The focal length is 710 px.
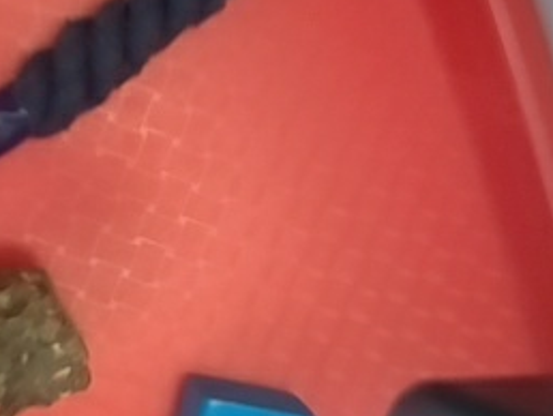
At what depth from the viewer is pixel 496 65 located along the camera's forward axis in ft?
0.588

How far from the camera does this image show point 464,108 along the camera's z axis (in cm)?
18.7

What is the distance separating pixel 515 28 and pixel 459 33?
12mm

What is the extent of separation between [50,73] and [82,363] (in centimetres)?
6.0

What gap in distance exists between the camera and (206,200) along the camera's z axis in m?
0.167

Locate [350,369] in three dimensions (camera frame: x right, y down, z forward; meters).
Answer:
(0.019, 0.041, 0.187)

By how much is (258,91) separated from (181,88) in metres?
0.019

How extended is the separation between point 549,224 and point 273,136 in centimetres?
7.3

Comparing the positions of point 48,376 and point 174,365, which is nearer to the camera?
point 48,376

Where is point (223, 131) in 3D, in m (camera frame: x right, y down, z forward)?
(-0.012, -0.018, 0.167)

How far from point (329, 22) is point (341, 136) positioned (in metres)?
0.027

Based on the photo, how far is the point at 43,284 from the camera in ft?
0.456

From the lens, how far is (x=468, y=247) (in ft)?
0.639

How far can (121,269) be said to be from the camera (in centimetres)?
16.2

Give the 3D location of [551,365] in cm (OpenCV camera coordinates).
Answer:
(7.3, 4.2, 20.4)

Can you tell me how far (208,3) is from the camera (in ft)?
0.492

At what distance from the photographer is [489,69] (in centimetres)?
18.1

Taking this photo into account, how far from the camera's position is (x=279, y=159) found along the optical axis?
0.173 meters

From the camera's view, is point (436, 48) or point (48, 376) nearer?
point (48, 376)

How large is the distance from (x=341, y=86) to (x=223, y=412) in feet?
0.268
